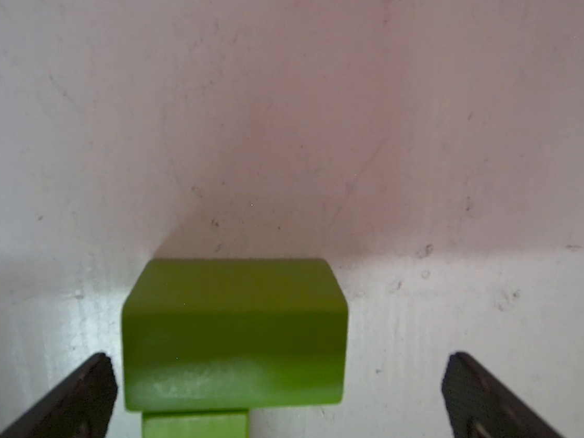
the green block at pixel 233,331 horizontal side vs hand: Left.
